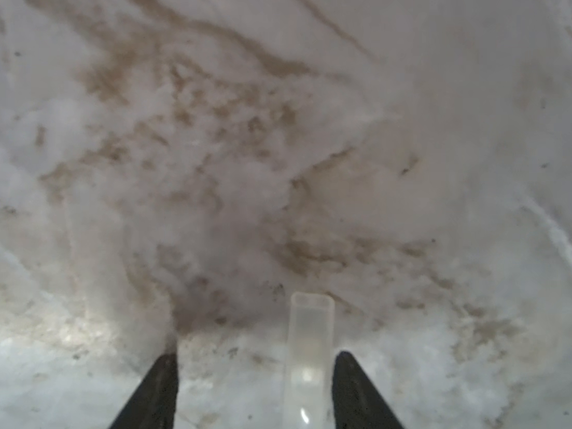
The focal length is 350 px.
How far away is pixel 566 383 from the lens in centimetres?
14.0

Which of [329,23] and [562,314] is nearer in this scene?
[329,23]

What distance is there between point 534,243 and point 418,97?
0.197 feet

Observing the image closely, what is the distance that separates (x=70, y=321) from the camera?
0.09 meters

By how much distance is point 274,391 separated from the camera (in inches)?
4.35

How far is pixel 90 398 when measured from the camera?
9.6 cm

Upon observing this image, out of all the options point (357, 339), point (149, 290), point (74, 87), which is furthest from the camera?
point (357, 339)

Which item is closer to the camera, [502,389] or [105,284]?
[105,284]

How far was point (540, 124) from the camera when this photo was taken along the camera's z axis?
0.330 feet

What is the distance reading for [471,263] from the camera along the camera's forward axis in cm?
11.2

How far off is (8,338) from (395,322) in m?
0.11

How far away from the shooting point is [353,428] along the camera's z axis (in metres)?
0.09

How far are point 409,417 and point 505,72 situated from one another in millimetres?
104

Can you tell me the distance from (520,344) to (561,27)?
0.09 m

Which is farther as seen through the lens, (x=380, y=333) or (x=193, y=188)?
(x=380, y=333)

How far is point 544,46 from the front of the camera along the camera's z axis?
0.305 ft

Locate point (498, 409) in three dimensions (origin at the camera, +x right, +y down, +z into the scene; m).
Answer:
(0.073, 0.062, 0.136)

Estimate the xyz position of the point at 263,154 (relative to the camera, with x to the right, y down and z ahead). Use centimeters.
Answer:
(-0.6, -1.4, 8.5)

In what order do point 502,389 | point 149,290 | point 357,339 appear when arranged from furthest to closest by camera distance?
point 502,389 → point 357,339 → point 149,290

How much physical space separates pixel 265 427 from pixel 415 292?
6.0 cm

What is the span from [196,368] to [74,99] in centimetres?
7.3

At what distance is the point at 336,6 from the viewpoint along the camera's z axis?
3.03 inches

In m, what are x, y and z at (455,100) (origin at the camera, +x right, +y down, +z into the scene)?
(0.043, -0.028, 0.092)
